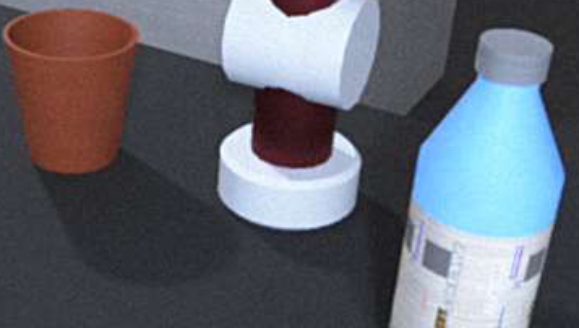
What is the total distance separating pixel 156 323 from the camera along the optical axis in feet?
1.882

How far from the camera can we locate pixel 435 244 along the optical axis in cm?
47.8

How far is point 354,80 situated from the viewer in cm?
64.3

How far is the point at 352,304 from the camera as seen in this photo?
60.5 cm

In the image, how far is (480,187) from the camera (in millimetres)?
457

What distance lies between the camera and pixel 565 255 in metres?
0.669

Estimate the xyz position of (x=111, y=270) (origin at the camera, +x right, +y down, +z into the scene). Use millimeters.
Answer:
(-102, 61, 613)

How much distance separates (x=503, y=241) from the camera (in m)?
0.466

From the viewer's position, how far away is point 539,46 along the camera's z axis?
1.493 ft
